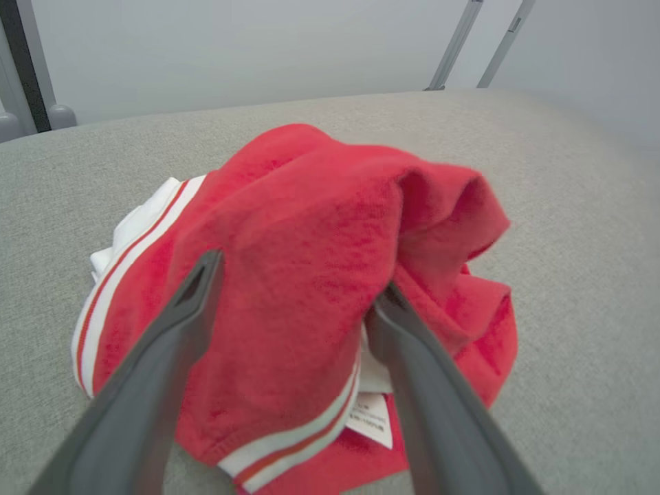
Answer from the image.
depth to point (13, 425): 135 mm
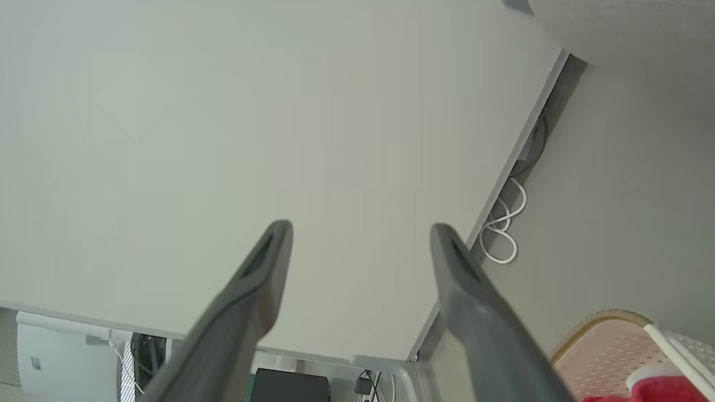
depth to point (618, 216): 559 mm
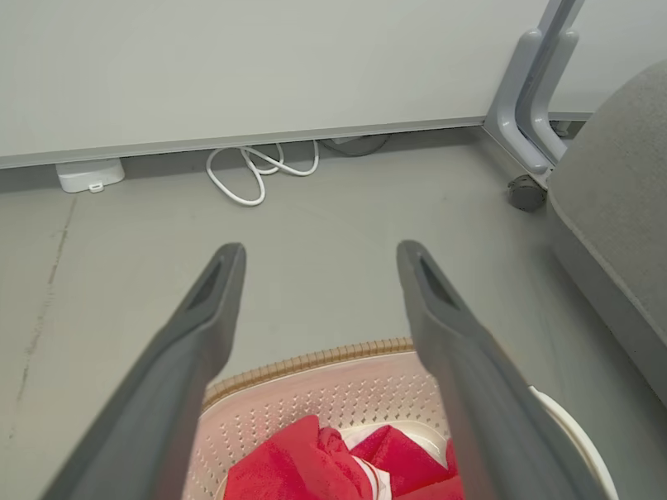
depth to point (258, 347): 498 mm
